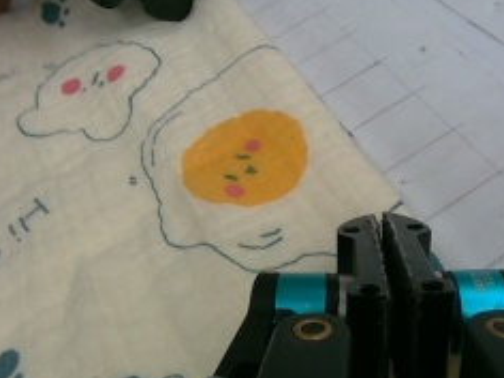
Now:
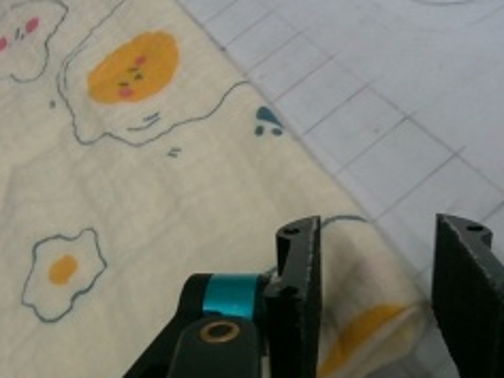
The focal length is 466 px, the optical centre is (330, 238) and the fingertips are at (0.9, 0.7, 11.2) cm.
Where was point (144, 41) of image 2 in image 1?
[257, 120]
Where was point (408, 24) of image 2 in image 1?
out of view
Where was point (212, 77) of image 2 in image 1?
[355, 197]
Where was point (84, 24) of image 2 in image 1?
[181, 84]
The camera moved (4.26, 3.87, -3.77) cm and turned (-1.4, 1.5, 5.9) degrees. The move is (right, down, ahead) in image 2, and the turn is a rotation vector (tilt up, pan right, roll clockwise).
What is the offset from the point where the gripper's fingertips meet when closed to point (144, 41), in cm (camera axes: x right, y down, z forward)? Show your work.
Same point in image 1: (257, 120)
Lens distortion: small
Corrected for the turn = (257, 120) rotated by (1.4, -1.5, -5.9) degrees = (231, 116)
Parallax in x = 231 - 144 = 87 px
Pixels from centre = 231 - 330 = -99 px
Depth = (focal length · move right - pixels from centre · move ahead) / parallax = (466 · 4.26 - (-99) · (-3.77)) / 87 = (1985.16 - 373.23) / 87 = 1611.93 / 87 = 18.5 cm
Right of the camera = (x - centre x) · depth / focal length = (144 - 330) · 18.5 / 466 = -7.4 cm
Down from the camera = (y - centre y) · depth / focal length = (41 - 238) · 18.5 / 466 = -7.8 cm
From the fingertips = (right, down, depth) - fingertips = (-7.4, -7.8, 18.5) - (0.9, 0.7, 11.2) = (-8.3, -8.5, 7.3) cm
Would closing now pinch that exact spot? no
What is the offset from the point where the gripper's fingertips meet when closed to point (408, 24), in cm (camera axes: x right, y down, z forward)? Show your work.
Same point in image 1: out of view, so can't triangulate
Depth ≈ 15.3 cm
Right of the camera = (x - centre x) · depth / focal length = (408 - 330) · 15.3 / 466 = 2.6 cm
Down from the camera = (y - centre y) · depth / focal length = (24 - 238) · 15.3 / 466 = -7.0 cm
From the fingertips = (right, down, depth) - fingertips = (2.6, -7.0, 15.3) - (0.9, 0.7, 11.2) = (1.7, -7.7, 4.1) cm
Would closing now pinch that exact spot? no
